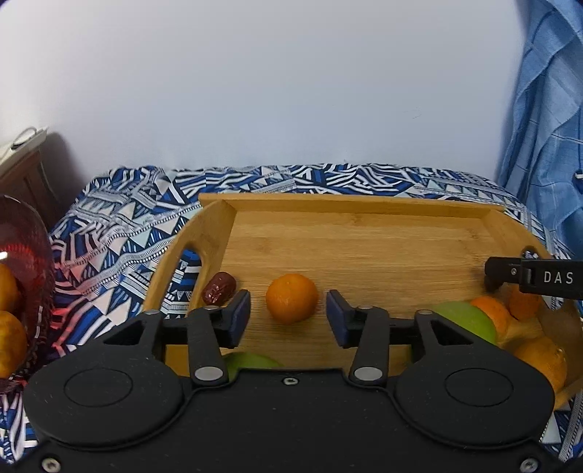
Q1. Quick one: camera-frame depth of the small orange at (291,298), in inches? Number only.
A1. 7

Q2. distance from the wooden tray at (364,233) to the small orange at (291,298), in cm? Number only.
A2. 12

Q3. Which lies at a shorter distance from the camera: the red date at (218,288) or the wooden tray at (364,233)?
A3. red date

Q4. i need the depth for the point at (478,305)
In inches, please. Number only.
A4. 6

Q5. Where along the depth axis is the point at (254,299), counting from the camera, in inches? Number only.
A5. 8

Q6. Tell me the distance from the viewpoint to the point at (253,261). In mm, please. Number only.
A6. 231

